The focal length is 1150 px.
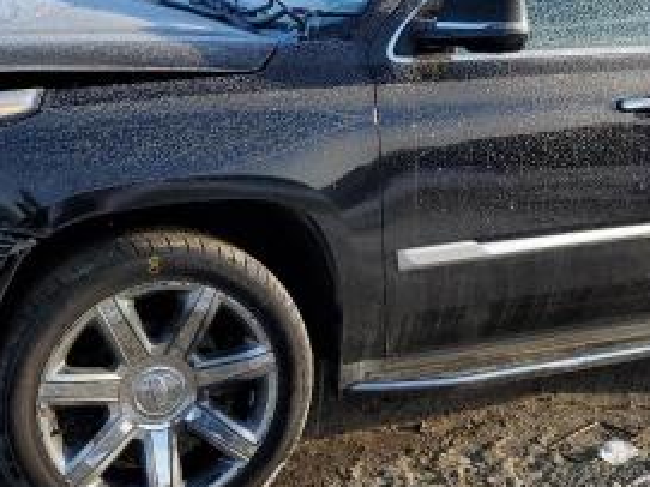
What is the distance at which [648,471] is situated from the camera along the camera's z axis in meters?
3.68

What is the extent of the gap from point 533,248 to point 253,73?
3.33 ft

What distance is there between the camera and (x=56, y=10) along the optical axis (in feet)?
11.1

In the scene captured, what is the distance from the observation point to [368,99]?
329 cm

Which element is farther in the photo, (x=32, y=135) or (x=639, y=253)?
(x=639, y=253)

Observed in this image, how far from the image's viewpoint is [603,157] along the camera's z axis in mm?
3551

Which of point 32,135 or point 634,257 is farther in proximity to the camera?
point 634,257

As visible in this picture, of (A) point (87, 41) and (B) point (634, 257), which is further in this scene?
(B) point (634, 257)

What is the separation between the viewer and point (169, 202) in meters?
3.12

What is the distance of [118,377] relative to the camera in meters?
3.20

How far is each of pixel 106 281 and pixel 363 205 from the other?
73cm

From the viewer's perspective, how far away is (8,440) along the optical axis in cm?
310

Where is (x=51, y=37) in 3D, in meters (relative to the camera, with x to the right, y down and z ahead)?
(-0.71, -0.54, 3.10)

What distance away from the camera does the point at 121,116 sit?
10.0 ft

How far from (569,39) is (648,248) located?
28.8 inches

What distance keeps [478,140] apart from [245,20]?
2.92 ft

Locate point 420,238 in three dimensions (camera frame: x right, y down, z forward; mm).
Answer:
(282, -14, 3380)

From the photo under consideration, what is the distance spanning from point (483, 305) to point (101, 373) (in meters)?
1.14

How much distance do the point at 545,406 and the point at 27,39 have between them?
2.26 meters

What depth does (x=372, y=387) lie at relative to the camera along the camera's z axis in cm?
345

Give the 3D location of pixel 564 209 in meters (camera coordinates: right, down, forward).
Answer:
(0.75, -0.10, 3.54)
